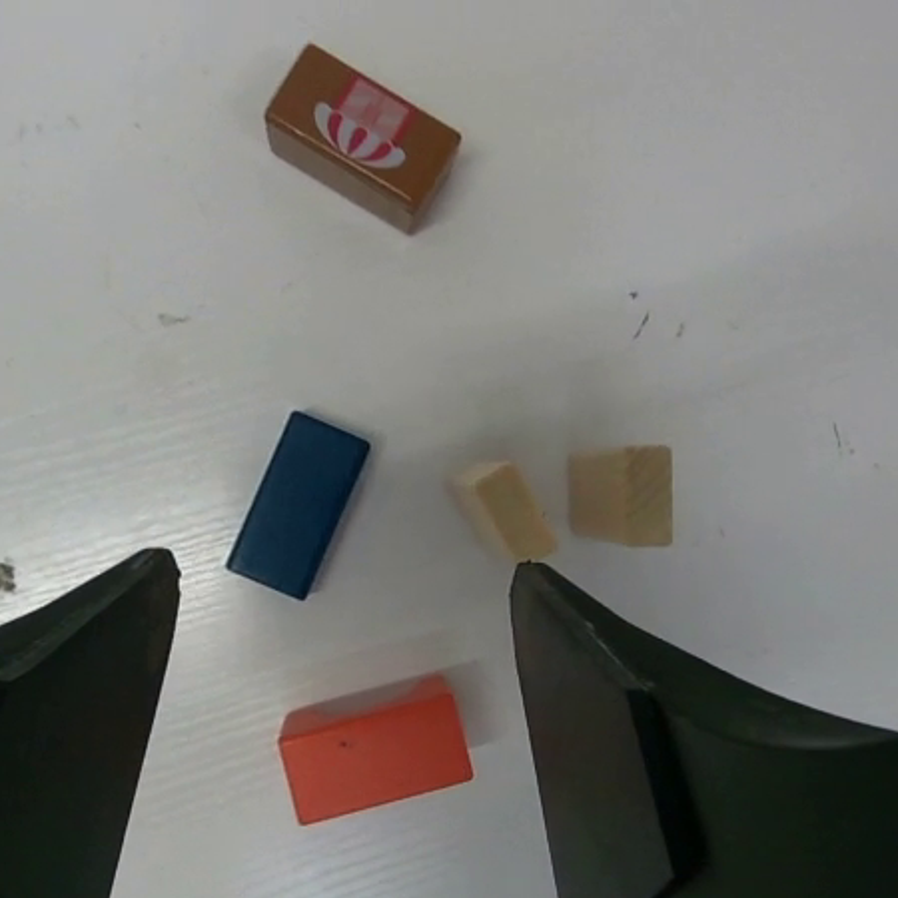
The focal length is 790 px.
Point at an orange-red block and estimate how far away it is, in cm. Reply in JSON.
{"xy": [386, 753], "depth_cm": 25.4}
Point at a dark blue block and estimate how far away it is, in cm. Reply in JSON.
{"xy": [312, 477], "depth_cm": 26.9}
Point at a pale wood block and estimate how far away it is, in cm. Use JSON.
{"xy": [621, 487], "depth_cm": 23.0}
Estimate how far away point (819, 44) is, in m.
0.29
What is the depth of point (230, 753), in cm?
28.1
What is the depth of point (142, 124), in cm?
28.2
